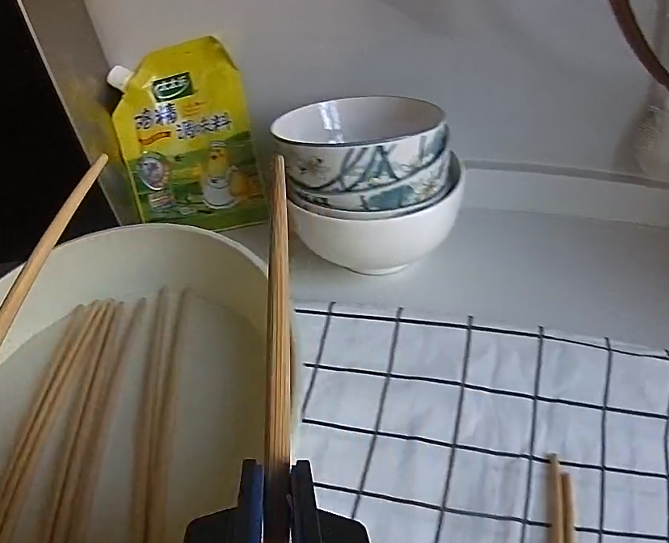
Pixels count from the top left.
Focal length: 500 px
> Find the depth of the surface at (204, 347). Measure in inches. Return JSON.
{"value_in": 12.3}
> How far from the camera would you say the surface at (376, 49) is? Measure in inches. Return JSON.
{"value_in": 14.6}
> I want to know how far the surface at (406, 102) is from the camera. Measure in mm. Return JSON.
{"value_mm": 357}
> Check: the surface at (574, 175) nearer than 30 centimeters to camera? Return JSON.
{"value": false}
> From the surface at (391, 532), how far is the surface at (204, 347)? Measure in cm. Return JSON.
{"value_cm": 16.4}
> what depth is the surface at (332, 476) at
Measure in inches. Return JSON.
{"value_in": 10.3}
